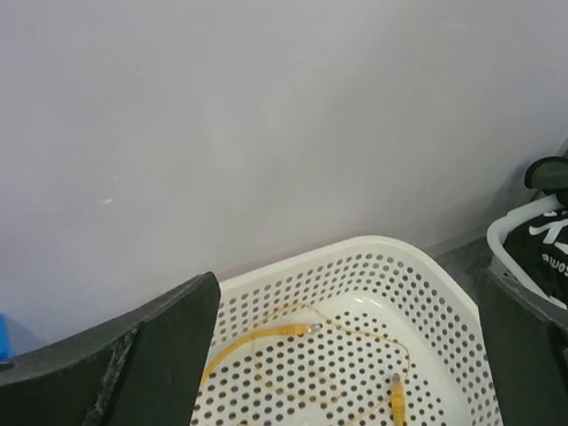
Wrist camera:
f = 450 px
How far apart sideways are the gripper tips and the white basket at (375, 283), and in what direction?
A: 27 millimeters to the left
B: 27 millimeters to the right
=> B
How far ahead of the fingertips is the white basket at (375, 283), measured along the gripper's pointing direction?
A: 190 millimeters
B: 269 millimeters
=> A
